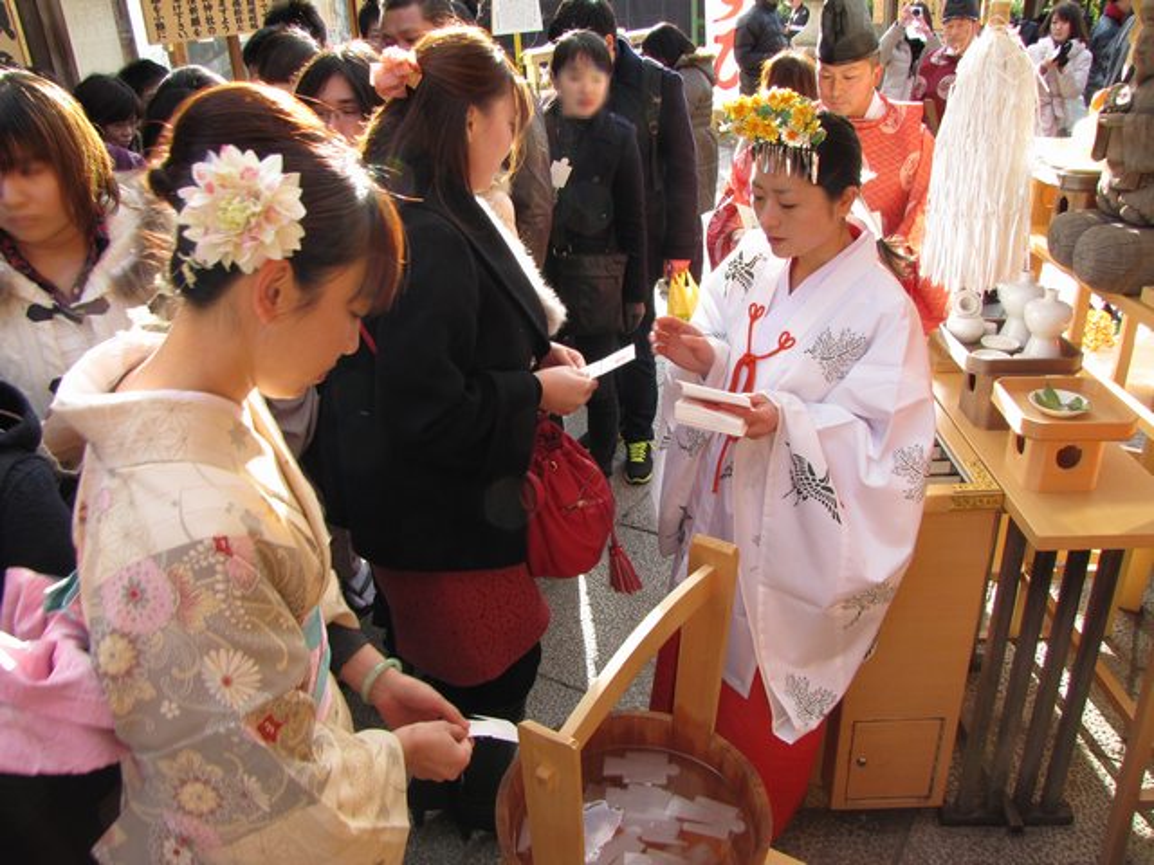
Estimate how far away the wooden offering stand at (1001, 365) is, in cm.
239.2
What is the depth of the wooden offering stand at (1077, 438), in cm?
211.5
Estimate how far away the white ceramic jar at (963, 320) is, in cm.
254.1
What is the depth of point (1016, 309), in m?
2.469
